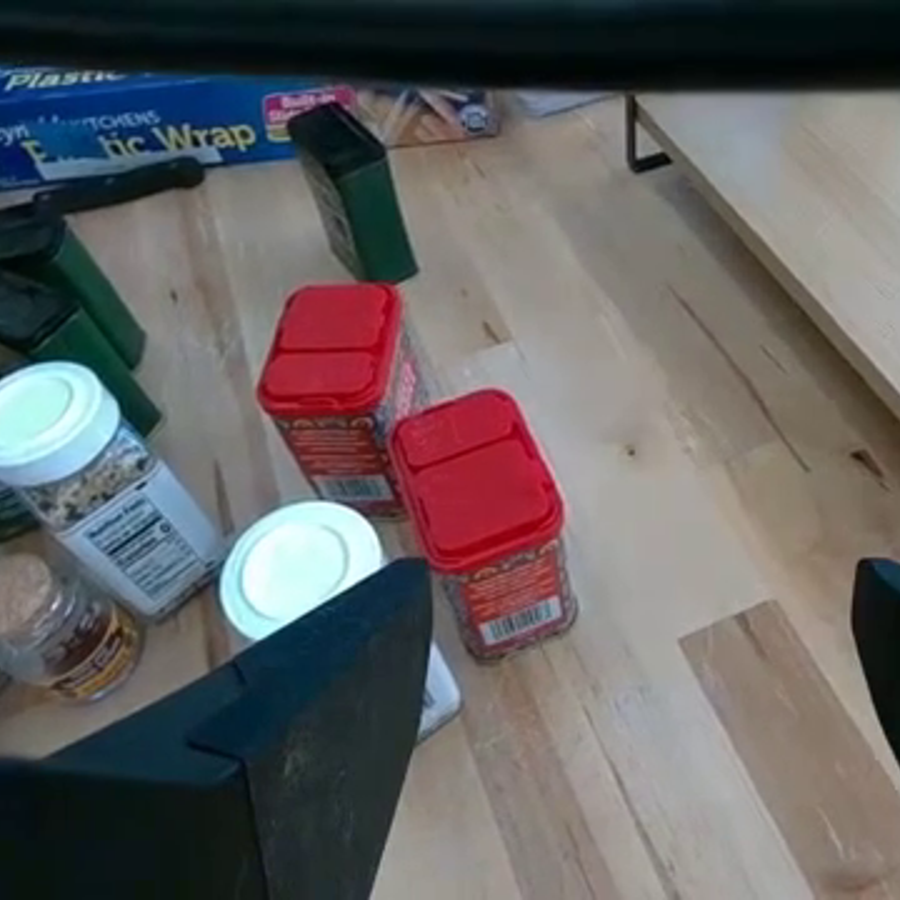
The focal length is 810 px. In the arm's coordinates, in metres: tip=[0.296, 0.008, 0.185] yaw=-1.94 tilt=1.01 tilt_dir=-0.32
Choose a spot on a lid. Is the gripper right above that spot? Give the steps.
Lid: at (308, 551)
Going straight down, the gripper lands at: (651, 873)
Offset right in the image ~ -0.091 m
Offset up in the image ~ 0.062 m
Image right, in the arm's axes = (cos(yaw), sin(yaw)) = (cos(-1.94), sin(-1.94)) = (-0.361, -0.933)
Image up, in the arm's axes = (-sin(yaw), cos(yaw)) = (0.933, -0.361)
Move = offset right * image right + offset up * image up = -0.091 * (-0.361, -0.933) + 0.062 * (0.933, -0.361) = (0.091, 0.063) m
Goal = tip + move = (0.296, 0.008) + (0.091, 0.063) = (0.387, 0.071) m
Length of the move = sqrt(0.091**2 + 0.063**2) = 0.111 m
Lined up (within 0.02 m)? 0.111 >= 0.02, so no
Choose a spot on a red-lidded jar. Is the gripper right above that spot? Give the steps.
Red-lidded jar: at (481, 488)
Going straight down, the gripper lands at: (651, 873)
Offset right in the image ~ -0.049 m
Offset up in the image ~ 0.099 m
Image right, in the arm's axes = (cos(yaw), sin(yaw)) = (cos(-1.94), sin(-1.94)) = (-0.361, -0.933)
Image up, in the arm's axes = (-sin(yaw), cos(yaw)) = (0.933, -0.361)
Move = offset right * image right + offset up * image up = -0.049 * (-0.361, -0.933) + 0.099 * (0.933, -0.361) = (0.110, 0.010) m
Goal = tip + move = (0.296, 0.008) + (0.110, 0.010) = (0.406, 0.018) m
Length of the move = sqrt(0.110**2 + 0.010**2) = 0.110 m
Lined up (within 0.02 m)? 0.110 >= 0.02, so no
